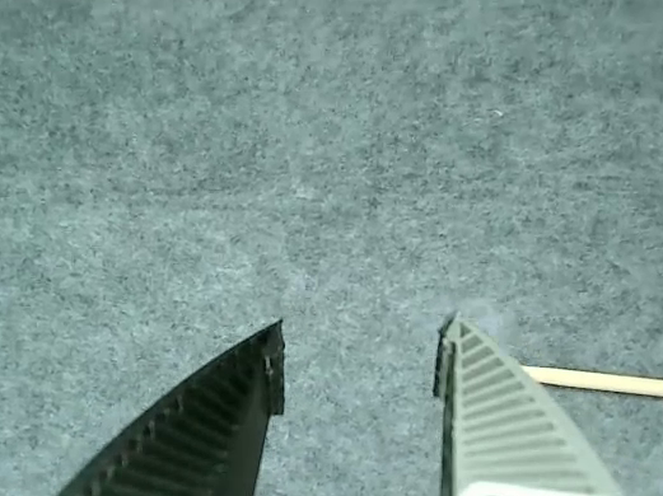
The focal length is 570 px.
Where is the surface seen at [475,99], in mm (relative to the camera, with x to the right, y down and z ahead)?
(45, -47, 183)

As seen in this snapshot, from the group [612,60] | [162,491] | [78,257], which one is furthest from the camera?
[78,257]

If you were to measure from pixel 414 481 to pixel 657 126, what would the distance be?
0.485 ft

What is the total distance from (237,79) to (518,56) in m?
0.088

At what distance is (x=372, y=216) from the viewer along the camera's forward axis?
0.639 ft

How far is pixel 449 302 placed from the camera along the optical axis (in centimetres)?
20.1

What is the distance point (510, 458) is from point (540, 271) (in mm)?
120

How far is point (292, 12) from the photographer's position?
0.590 feet

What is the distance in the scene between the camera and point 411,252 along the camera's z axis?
0.197 m

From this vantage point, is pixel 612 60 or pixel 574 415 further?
pixel 574 415

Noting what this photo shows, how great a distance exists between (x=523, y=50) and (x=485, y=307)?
0.084m

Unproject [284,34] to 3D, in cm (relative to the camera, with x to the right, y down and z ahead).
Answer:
(-1.5, -6.7, 18.2)

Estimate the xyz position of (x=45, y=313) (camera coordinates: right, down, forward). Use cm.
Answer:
(-10.6, 2.4, 21.1)

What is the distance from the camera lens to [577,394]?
0.206 m

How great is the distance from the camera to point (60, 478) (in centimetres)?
23.0

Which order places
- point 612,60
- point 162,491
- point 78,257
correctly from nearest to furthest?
point 162,491 < point 612,60 < point 78,257

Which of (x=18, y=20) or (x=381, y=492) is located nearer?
(x=18, y=20)

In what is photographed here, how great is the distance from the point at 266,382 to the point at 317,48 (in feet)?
0.360

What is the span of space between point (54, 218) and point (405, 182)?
0.123 metres

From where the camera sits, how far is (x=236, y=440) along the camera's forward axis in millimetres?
98

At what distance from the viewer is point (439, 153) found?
0.188 metres

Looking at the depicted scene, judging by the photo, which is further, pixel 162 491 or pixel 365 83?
pixel 365 83

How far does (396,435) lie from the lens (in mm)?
213
